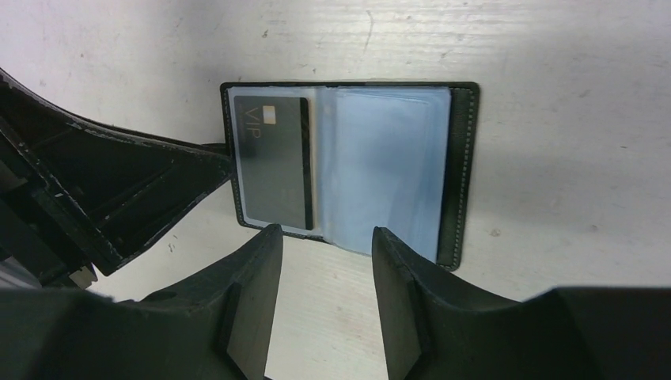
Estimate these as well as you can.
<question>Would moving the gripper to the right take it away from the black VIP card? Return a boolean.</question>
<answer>true</answer>
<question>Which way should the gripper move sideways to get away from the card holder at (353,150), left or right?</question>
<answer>left</answer>
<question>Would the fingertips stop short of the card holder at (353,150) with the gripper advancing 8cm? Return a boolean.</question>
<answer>false</answer>
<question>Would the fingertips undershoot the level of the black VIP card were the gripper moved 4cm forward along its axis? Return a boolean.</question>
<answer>true</answer>
